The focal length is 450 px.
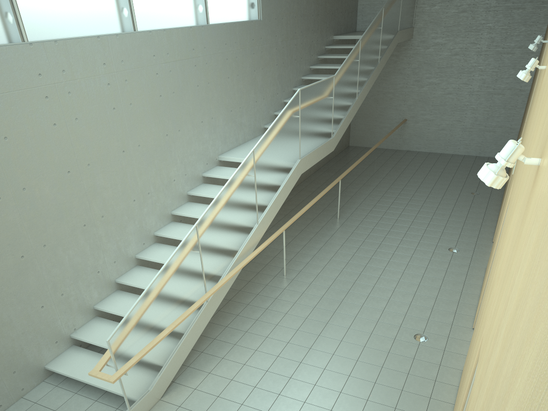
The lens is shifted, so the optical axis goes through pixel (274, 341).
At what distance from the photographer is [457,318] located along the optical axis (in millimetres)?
6483

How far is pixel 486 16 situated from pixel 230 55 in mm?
7676

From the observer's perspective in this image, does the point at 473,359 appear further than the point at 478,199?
No

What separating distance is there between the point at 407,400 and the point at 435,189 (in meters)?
7.44

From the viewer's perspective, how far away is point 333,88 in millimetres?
7959

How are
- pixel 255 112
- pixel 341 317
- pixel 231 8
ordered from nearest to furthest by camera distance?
1. pixel 341 317
2. pixel 231 8
3. pixel 255 112

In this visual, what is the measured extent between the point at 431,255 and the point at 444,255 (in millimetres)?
222

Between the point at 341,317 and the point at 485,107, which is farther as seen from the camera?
the point at 485,107

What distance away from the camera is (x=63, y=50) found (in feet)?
16.1

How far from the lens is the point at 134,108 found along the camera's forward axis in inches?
236

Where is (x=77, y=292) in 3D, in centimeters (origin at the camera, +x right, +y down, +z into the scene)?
(-253, -63, 586)

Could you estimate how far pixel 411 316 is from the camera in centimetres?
656

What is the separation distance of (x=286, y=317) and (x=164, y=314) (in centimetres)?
214

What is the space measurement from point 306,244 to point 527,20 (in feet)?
27.4

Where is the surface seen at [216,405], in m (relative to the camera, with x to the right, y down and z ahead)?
(-0.66, 0.74, 5.24)

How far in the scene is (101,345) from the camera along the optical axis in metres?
5.72

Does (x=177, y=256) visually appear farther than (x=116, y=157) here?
No

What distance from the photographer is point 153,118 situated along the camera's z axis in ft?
20.8

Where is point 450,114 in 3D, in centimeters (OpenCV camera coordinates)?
(492, -634, 1268)

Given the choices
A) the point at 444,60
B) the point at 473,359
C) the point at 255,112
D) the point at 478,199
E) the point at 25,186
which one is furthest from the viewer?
the point at 444,60

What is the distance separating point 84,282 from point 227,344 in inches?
79.7

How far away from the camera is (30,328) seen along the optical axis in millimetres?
5351

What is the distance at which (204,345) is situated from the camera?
6169mm
